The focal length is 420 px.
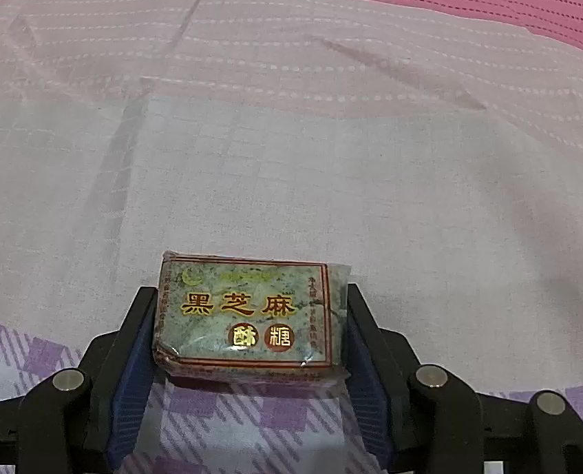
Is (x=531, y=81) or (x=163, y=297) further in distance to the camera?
(x=531, y=81)

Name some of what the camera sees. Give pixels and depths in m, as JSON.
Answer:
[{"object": "sesame bar", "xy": [248, 317], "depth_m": 0.103}]

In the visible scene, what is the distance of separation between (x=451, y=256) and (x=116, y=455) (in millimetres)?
119

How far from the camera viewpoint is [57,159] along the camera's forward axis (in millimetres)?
156

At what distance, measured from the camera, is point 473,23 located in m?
0.238

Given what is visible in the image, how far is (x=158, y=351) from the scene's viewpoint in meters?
0.097

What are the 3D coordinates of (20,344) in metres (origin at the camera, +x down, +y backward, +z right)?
(0.037, -0.114, -0.085)

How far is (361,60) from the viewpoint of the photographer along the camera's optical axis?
0.657ft

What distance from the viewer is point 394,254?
141mm

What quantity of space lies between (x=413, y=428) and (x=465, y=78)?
0.187 metres

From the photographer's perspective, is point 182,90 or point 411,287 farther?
point 182,90

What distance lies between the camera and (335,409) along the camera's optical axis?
0.113 meters

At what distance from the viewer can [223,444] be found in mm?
104

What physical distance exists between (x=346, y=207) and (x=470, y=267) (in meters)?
0.049

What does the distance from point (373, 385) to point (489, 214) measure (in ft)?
0.327

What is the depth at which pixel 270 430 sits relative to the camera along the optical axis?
0.108m

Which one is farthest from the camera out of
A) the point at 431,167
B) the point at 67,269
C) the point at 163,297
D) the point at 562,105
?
the point at 562,105

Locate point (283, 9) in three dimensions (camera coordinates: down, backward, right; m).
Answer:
(-0.134, -0.227, -0.002)
